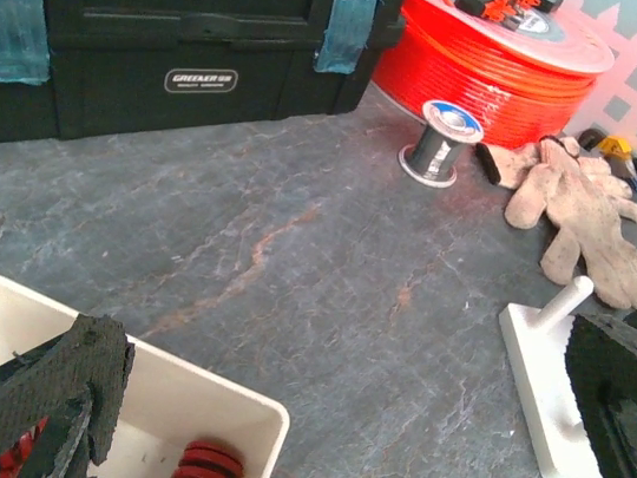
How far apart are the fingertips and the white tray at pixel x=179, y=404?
0.145 m
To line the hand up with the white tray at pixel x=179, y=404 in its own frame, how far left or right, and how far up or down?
0.078 m to the left / 0.099 m down
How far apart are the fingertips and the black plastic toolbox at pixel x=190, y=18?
0.308 m
